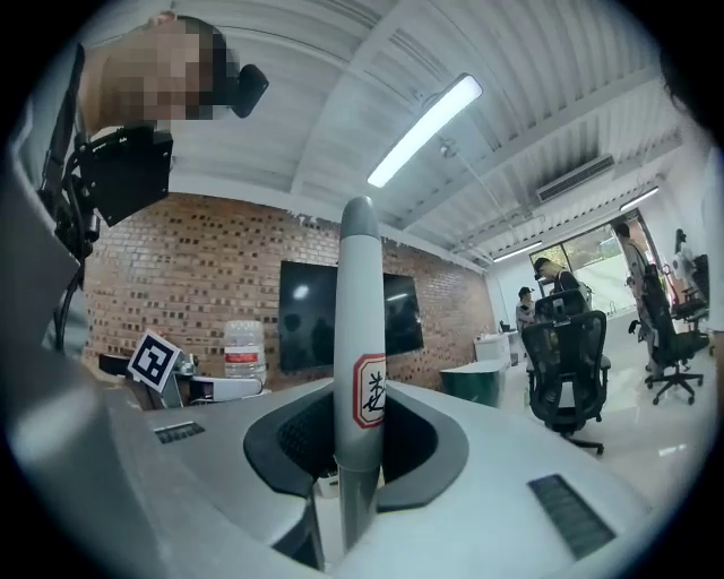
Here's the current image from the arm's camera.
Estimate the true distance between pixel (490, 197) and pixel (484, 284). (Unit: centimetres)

342.2cm

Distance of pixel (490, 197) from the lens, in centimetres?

231.3cm

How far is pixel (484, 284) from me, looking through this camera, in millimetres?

4826mm

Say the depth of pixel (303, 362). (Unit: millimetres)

1043mm

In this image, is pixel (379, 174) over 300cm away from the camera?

no

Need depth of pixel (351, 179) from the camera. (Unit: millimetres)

2017mm

